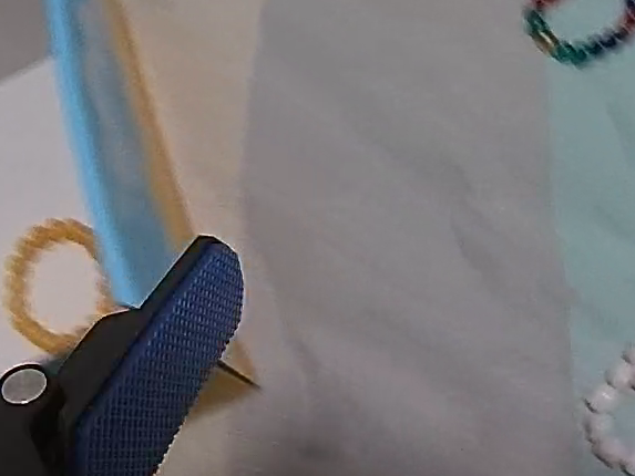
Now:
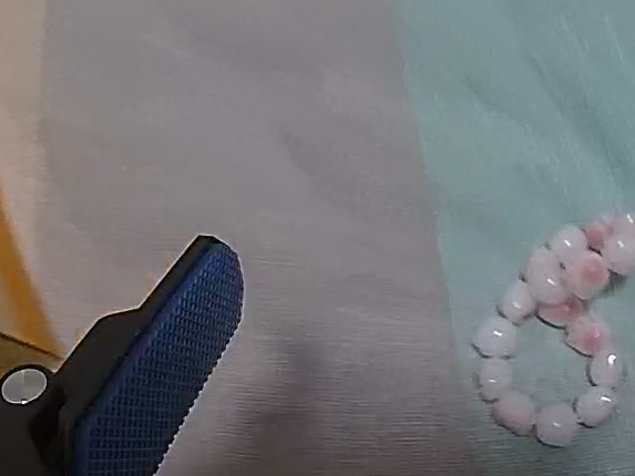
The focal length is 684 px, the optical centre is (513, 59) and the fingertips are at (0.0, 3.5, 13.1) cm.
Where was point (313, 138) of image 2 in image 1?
[479, 243]
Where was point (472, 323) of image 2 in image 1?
[587, 387]
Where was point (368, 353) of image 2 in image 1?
[509, 404]
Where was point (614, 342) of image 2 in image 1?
out of view
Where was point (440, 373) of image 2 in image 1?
[560, 421]
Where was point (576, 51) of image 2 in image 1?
out of view
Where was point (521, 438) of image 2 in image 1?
[613, 470]
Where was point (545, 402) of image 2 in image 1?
[633, 446]
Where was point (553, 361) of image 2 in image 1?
out of view
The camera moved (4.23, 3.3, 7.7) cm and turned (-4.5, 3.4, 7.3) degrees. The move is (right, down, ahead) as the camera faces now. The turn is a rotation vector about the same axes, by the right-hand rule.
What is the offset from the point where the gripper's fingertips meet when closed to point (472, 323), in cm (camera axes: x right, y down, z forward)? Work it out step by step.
Same point in image 1: (587, 387)
Lens distortion: too large to triangulate
Depth: about 18.6 cm
Right of the camera: about -1.2 cm
Down from the camera: about 7.6 cm
Offset = (right, down, depth) - fingertips = (-1.2, 7.6, 18.6) - (0.0, 3.5, 13.1) = (-1.2, 4.1, 5.5) cm
Would closing now pinch that exact spot? no
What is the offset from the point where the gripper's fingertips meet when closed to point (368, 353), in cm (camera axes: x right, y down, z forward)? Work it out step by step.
Same point in image 1: (509, 404)
Lens distortion: too large to triangulate
Depth: about 17.9 cm
Right of the camera: about -4.1 cm
Down from the camera: about 8.4 cm
Offset = (right, down, depth) - fingertips = (-4.1, 8.4, 17.9) - (0.0, 3.5, 13.1) = (-4.1, 4.9, 4.8) cm
Would closing now pinch that exact spot? no
